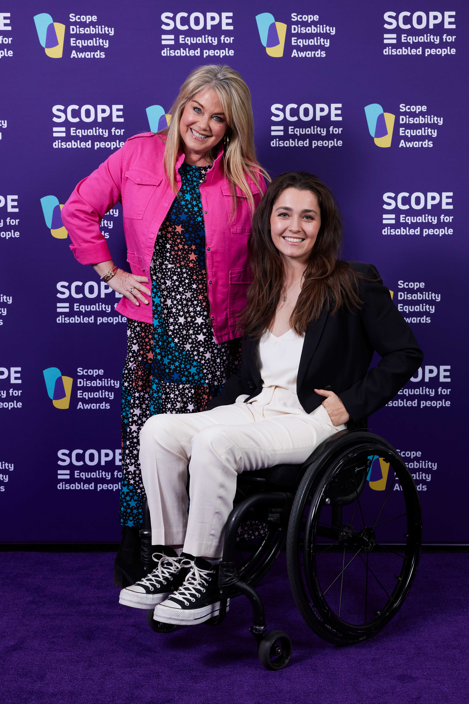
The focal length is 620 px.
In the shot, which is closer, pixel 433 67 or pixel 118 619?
pixel 118 619

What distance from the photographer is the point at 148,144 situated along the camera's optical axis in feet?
7.43

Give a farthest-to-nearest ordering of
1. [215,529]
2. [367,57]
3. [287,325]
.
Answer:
1. [367,57]
2. [287,325]
3. [215,529]

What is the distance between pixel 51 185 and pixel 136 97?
515 mm

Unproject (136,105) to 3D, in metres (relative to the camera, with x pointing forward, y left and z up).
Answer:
(2.62, 0.41, 1.04)

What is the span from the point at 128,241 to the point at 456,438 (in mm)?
1659

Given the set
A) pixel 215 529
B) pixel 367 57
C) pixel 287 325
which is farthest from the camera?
pixel 367 57

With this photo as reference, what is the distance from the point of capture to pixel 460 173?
2.63 m

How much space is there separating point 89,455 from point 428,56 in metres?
2.25

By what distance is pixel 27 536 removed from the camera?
2812mm

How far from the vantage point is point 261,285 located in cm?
211

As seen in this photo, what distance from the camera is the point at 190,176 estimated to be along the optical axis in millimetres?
2215

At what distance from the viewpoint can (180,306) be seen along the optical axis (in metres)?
2.22

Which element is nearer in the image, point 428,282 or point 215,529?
point 215,529

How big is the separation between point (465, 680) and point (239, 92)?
1952 mm

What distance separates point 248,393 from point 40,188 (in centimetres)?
132

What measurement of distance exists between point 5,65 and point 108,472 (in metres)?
1.79

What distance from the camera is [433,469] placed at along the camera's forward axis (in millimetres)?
2795

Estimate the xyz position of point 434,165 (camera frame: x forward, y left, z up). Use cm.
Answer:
(263, -84, 79)

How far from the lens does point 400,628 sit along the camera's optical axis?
2.05 metres

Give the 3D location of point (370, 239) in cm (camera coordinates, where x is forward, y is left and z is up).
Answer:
(269, -59, 49)

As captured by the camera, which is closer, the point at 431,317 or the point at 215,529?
the point at 215,529

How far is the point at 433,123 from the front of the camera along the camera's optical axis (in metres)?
2.61
